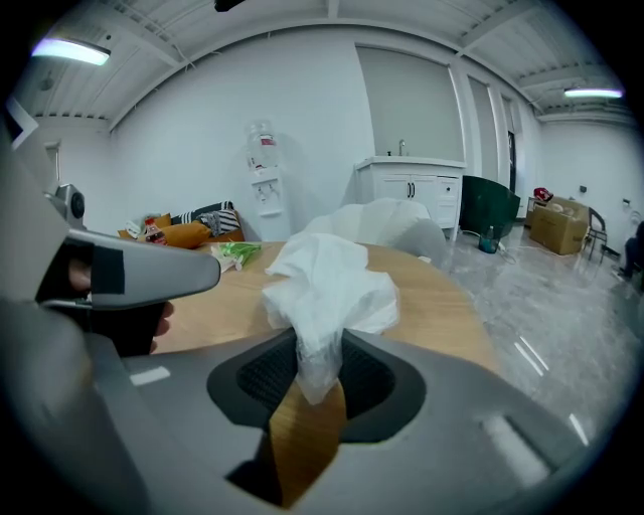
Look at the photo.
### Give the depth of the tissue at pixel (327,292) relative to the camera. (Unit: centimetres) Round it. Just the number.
11

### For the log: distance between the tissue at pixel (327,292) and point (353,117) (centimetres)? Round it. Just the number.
182

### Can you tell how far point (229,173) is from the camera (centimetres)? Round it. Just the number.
141

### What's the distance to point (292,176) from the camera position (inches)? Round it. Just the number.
57

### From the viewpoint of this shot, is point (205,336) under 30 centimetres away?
Yep.

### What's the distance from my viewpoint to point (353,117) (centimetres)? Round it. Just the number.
121

